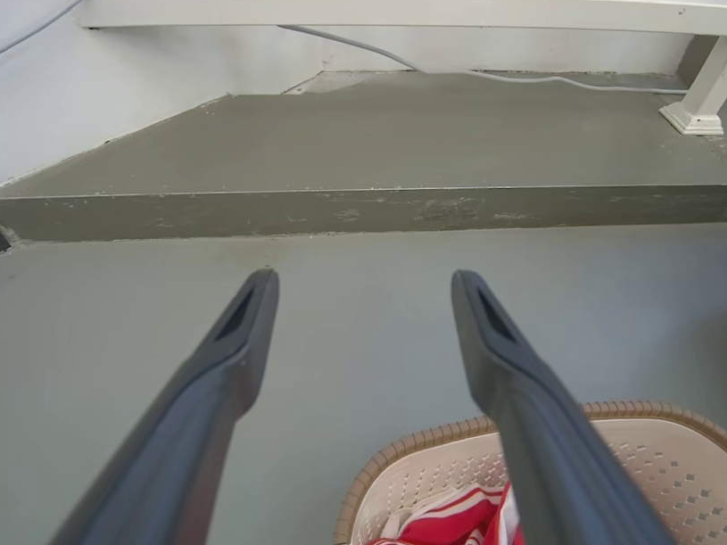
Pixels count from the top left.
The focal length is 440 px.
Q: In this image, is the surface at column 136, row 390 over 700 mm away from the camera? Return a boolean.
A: False
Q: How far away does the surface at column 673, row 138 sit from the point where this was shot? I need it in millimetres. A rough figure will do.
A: 671 mm
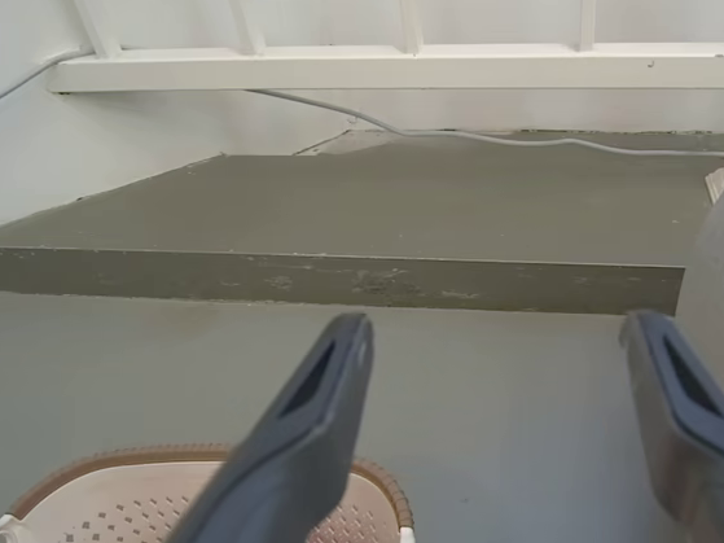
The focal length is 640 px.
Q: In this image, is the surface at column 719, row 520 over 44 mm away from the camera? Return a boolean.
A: True
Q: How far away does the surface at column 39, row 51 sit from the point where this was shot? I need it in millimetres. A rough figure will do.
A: 875 mm
